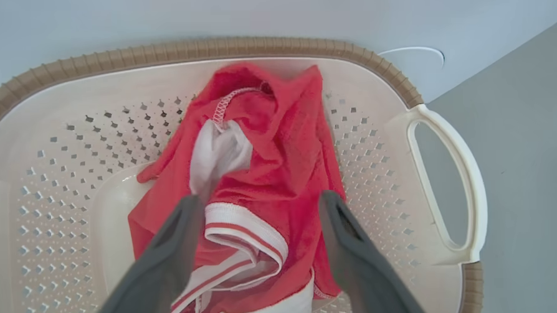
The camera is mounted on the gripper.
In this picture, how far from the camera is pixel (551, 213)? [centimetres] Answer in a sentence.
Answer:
Pixel (551, 213) lies at roughly 38.5 centimetres from the camera.
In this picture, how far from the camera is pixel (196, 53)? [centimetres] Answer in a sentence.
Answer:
Pixel (196, 53) lies at roughly 19.5 centimetres from the camera.
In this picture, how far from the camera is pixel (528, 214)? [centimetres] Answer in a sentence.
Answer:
Pixel (528, 214) lies at roughly 37.5 centimetres from the camera.
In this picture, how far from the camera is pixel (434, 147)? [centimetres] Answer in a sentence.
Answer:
Pixel (434, 147) lies at roughly 36.9 centimetres from the camera.
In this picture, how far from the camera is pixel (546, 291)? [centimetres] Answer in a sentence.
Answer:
Pixel (546, 291) lies at roughly 34.8 centimetres from the camera.
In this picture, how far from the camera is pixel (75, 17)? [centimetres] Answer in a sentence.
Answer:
Pixel (75, 17) lies at roughly 15.2 centimetres from the camera.
